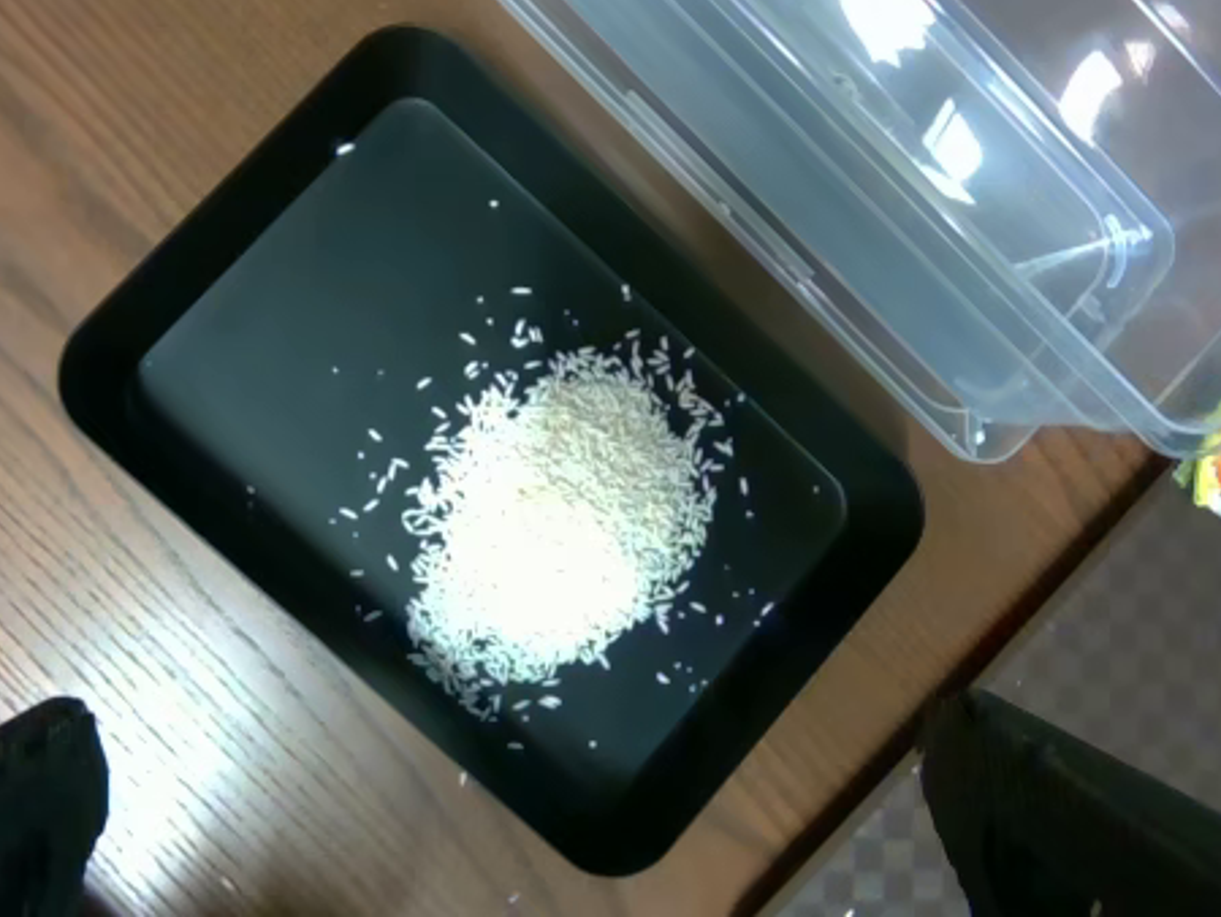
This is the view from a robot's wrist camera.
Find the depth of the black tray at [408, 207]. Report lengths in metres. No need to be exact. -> 0.35 metres
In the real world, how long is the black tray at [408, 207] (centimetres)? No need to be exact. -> 29 centimetres
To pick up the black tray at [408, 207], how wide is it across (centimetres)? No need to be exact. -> 20 centimetres
